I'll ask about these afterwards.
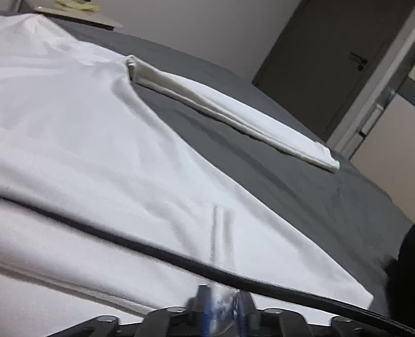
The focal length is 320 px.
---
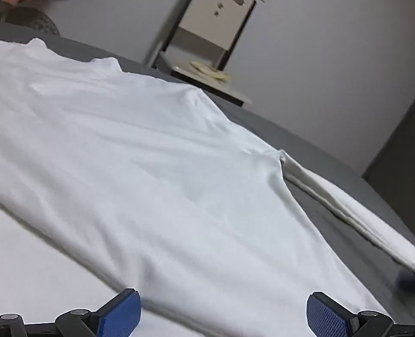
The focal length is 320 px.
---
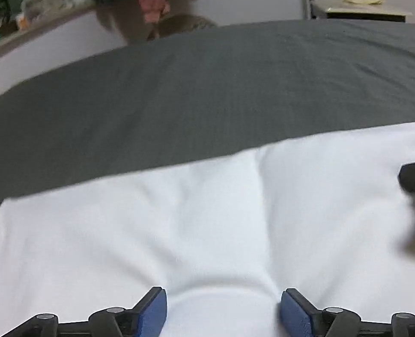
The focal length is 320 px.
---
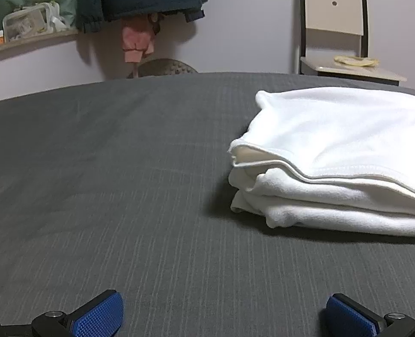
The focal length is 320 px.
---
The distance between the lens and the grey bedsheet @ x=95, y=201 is 0.21 m.
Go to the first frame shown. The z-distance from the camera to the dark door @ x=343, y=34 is 2.11 m.
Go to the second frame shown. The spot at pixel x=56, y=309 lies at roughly 0.12 m from the camera.
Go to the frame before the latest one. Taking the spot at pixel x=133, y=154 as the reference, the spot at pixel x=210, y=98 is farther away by 0.08 m.
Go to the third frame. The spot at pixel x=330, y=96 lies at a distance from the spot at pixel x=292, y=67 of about 0.11 m.
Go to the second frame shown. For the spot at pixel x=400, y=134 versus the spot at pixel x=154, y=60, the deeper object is the spot at pixel x=400, y=134.
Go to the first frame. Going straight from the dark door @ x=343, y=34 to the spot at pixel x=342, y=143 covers 0.86 m.
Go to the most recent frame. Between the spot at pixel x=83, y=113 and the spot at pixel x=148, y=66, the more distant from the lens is the spot at pixel x=148, y=66.
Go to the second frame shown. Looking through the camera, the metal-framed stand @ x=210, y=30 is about 1.57 m away.
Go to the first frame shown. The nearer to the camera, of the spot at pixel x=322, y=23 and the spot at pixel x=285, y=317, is the spot at pixel x=285, y=317.
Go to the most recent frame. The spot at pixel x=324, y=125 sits 0.21 m from the camera.
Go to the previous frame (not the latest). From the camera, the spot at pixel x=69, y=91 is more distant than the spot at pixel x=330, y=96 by 0.22 m.
